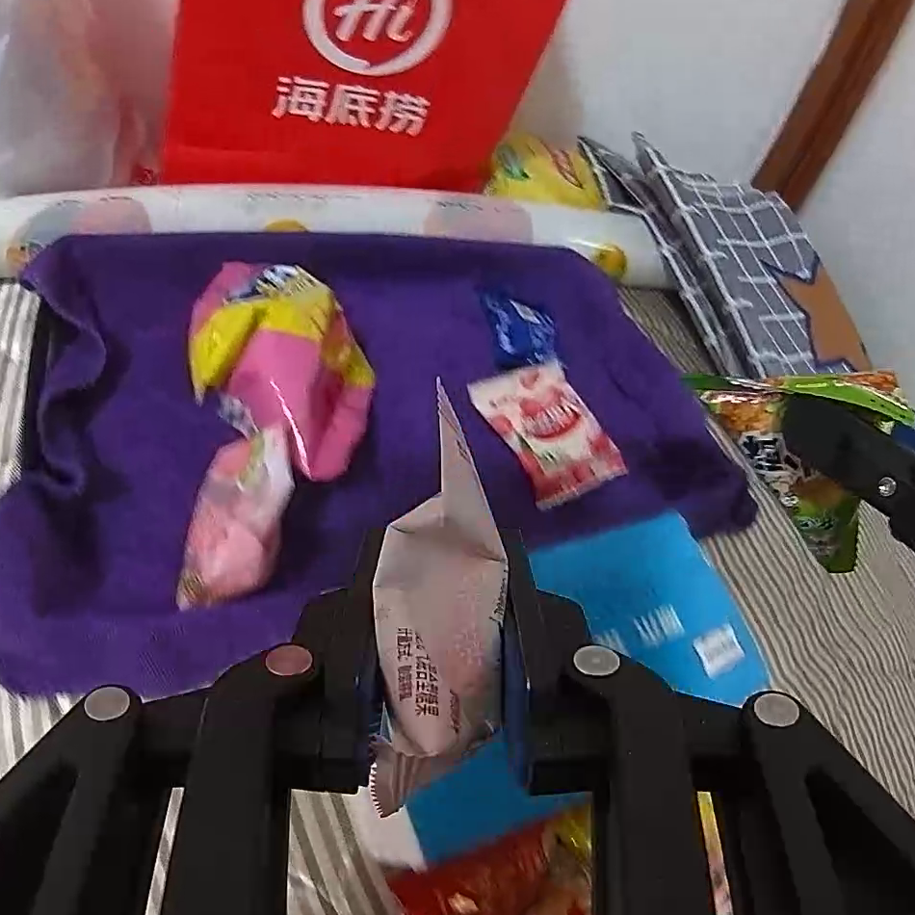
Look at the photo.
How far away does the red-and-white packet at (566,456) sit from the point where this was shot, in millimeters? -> Looks like 291 mm.
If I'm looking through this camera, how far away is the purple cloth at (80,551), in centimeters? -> About 18.3 cm from the camera.
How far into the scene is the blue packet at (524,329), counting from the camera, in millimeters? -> It's roughly 346 mm from the lens.
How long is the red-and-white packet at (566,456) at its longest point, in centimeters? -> It measures roughly 7.4 cm.
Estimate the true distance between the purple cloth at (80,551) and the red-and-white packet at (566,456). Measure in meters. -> It's about 0.225 m.
